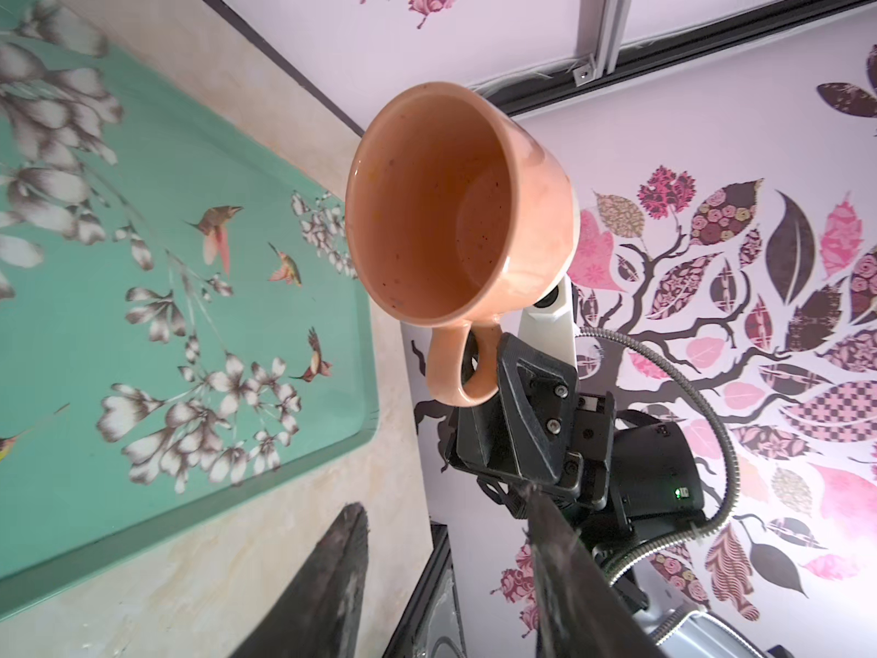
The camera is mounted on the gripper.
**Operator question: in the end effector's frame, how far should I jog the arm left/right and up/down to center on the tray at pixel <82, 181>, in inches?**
8.9 inches to the left and 2.1 inches up

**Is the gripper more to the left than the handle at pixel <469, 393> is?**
Yes

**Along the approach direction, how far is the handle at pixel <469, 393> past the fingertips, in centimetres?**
About 7.3 centimetres

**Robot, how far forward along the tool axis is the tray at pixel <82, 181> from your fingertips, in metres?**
About 0.178 metres

